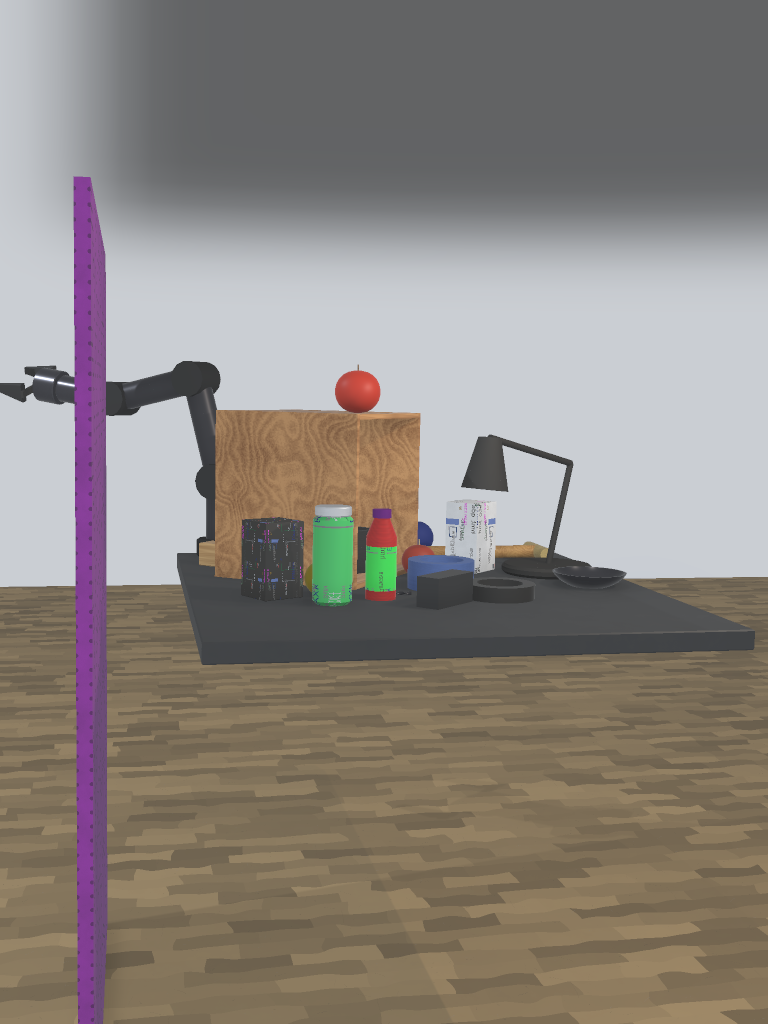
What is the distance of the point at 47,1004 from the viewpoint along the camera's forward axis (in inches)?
82.34

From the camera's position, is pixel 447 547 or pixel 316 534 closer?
pixel 316 534

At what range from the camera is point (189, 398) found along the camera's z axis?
228.6 cm

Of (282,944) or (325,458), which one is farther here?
(282,944)

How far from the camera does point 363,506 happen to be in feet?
7.266

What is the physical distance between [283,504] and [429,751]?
1.817 meters

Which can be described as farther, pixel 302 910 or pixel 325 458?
pixel 302 910

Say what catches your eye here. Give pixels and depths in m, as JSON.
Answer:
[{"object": "bowl", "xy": [589, 571], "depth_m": 2.096}]

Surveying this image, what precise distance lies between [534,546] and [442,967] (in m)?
0.832

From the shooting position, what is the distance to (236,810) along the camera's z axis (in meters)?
3.077

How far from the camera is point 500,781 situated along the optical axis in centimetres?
335.3

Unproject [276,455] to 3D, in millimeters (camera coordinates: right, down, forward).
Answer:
(-181, -95, 1991)

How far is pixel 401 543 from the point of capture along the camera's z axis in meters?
2.188

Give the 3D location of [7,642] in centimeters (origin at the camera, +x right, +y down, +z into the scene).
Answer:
(-160.3, 55.6, 503.4)

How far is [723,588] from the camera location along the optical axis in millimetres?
6884

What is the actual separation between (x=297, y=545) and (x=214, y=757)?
1.831 metres

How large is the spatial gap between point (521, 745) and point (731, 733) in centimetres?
73.5

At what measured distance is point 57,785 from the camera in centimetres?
324.1
